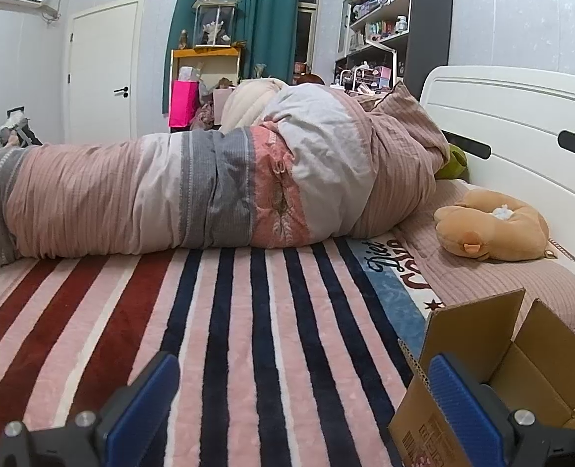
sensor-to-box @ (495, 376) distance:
29.1cm.
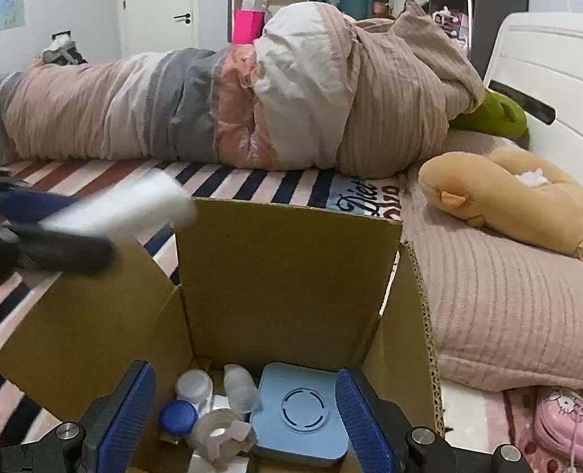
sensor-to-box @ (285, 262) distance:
21.6cm.
